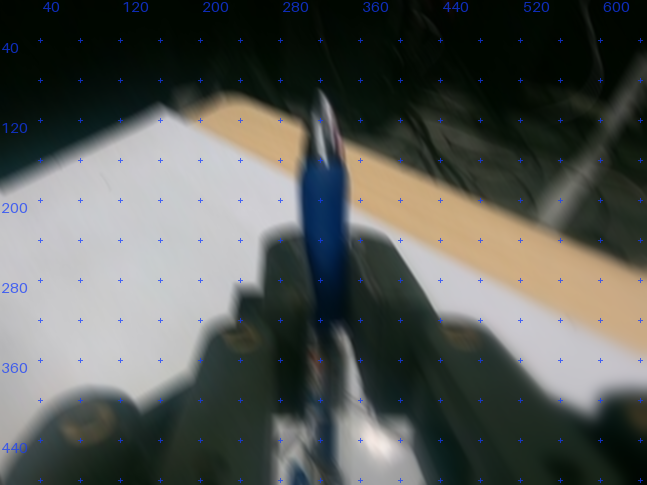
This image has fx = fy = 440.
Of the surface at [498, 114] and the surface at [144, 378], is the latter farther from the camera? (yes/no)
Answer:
No
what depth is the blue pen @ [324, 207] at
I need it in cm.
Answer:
About 9.7 centimetres
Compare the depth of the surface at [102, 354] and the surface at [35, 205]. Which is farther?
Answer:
The surface at [35, 205]
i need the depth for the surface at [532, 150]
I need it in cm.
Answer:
About 160.7 centimetres
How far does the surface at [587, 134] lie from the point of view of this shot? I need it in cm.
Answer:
About 168.5 centimetres
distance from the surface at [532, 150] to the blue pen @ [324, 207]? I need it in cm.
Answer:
About 170.7 centimetres
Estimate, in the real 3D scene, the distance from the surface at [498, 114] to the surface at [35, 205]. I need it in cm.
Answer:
About 147.9 centimetres
